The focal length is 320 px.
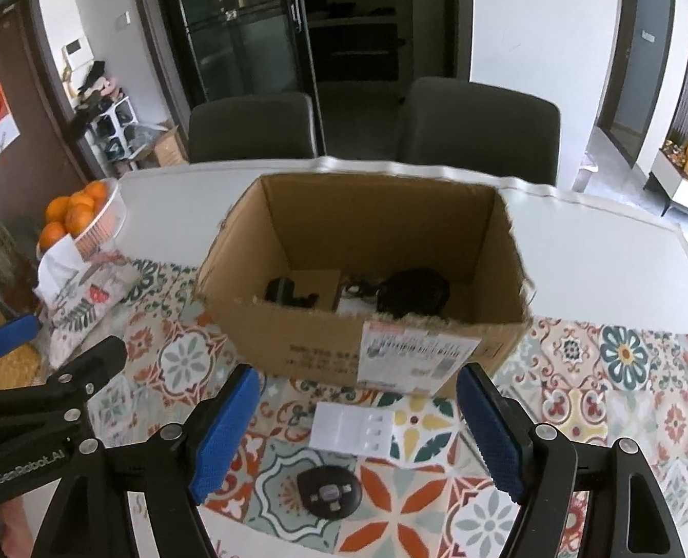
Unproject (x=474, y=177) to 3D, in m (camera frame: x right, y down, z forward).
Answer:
(0.232, -0.184, 0.511)

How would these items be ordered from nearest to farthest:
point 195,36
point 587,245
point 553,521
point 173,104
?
1. point 553,521
2. point 587,245
3. point 195,36
4. point 173,104

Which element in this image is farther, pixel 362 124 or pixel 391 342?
pixel 362 124

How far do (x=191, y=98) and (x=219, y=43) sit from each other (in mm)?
399

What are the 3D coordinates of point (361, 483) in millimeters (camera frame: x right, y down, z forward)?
(14, 190, 249)

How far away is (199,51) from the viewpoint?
124.4 centimetres

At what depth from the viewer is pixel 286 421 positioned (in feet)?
0.970

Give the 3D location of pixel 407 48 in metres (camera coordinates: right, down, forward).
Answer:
(0.287, -1.107, 1.197)

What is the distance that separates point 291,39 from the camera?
3.801ft

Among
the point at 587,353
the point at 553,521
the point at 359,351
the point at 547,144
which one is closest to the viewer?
the point at 553,521

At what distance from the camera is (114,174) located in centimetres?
161.0

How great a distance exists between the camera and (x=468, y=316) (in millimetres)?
329

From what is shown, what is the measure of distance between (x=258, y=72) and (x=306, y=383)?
1.606 m

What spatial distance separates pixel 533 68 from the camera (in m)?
0.888

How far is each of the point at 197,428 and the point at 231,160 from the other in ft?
2.246

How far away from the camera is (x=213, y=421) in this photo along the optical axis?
0.268 feet

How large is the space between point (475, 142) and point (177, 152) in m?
1.734

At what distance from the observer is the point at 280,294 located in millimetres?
328

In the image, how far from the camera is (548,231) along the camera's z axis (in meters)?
0.417

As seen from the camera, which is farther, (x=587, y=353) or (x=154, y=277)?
(x=154, y=277)

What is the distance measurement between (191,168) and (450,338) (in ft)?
2.340

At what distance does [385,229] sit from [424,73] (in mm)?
1361

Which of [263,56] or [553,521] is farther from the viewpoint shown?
[263,56]
